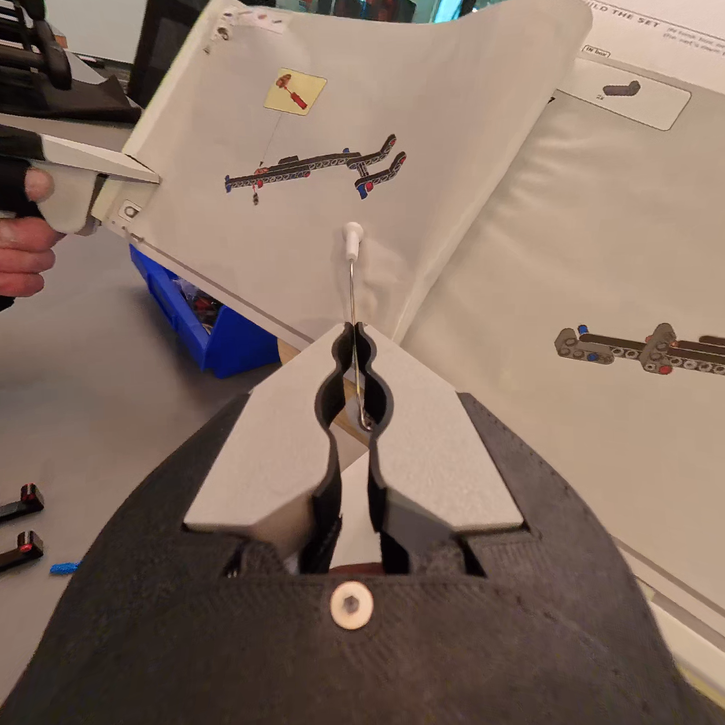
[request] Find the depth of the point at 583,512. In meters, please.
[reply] Roughly 0.067 m
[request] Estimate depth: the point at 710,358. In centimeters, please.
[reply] Roughly 13.9 cm
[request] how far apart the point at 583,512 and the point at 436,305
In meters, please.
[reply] Roughly 0.106 m
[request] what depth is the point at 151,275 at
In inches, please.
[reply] Roughly 14.6 in
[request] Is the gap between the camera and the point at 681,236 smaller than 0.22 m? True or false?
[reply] True
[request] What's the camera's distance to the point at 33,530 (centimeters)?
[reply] Roughly 23.0 cm
